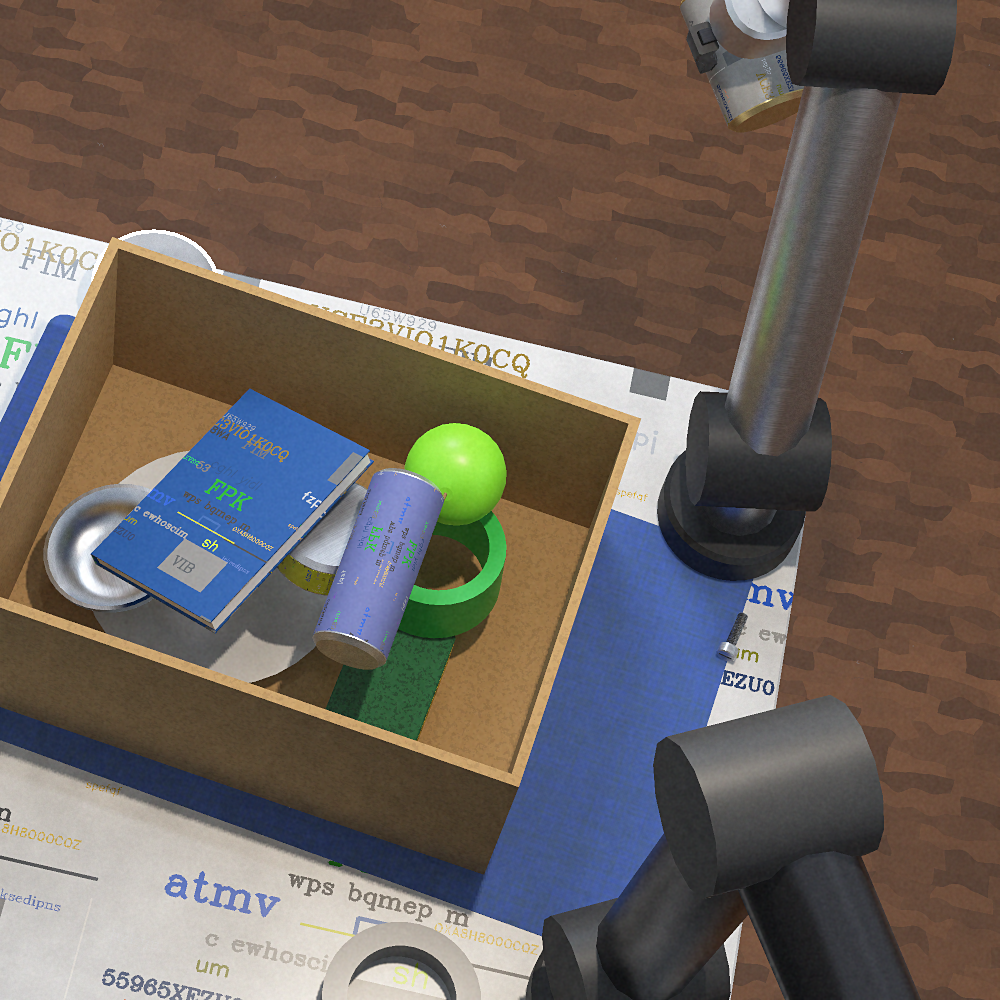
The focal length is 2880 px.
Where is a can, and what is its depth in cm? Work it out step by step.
Pixel: (378, 569)
Edges: (343, 663), (415, 473)
Apparent size = sqrt((415 - 343)**2 + (663 - 473)**2) = 203 px
Physical size ~ 14.0 cm
Distance = focal length * physical size / apparent size = 2880 * 14.0 / 203 = 198.6 cm
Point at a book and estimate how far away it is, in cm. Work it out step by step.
Pixel: (232, 509)
Edges: (151, 595), (312, 421)
Apparent size = sqrt((312 - 151)**2 + (595 - 421)**2) = 237 px
Physical size ~ 17.6 cm
Distance = focal length * physical size / apparent size = 2880 * 17.6 / 237 = 213.9 cm
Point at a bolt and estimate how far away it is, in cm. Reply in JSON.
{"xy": [729, 646], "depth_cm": 215.4}
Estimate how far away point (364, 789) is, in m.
1.99
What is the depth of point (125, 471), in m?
2.16
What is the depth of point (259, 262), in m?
3.17
